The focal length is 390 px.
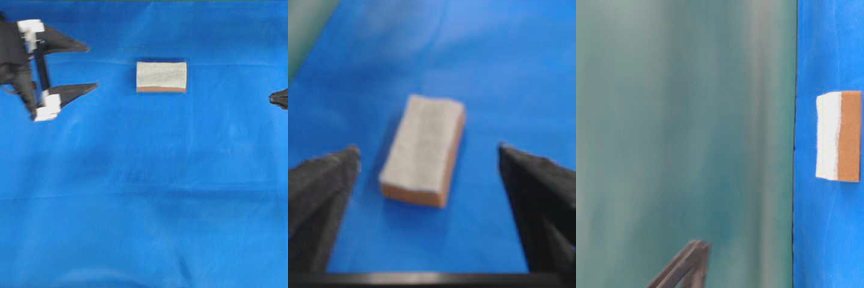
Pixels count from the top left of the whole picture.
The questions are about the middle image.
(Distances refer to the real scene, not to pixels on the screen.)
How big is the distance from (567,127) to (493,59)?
0.407 ft

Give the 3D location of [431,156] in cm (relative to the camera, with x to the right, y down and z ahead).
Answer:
(0.0, 1.0, 33.4)

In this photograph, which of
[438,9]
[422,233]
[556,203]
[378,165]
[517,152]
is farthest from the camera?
[438,9]

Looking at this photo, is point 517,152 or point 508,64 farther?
point 508,64

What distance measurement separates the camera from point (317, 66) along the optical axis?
1.573 feet

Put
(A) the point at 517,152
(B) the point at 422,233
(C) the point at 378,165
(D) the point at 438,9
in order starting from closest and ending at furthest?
(A) the point at 517,152 → (B) the point at 422,233 → (C) the point at 378,165 → (D) the point at 438,9

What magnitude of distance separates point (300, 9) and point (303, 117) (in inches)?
6.52

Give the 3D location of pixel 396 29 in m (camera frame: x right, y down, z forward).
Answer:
(-0.047, -0.151, 0.509)

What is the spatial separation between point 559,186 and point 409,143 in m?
0.245

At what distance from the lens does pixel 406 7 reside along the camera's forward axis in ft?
1.764

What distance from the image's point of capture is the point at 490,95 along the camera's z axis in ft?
1.385

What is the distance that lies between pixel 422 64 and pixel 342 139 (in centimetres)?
13.5

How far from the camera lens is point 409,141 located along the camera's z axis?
348 millimetres

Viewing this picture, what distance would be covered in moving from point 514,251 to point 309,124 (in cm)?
25.1

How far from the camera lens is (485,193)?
1.156ft

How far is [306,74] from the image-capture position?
0.472 meters

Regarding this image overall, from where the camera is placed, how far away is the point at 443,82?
44.2cm

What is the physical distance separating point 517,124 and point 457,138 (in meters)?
0.069

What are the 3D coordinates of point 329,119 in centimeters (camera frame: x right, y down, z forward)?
(-11.3, -2.7, 42.3)

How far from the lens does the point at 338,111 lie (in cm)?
42.9

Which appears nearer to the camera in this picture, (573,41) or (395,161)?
(395,161)

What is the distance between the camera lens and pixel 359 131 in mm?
409

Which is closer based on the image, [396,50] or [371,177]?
[371,177]
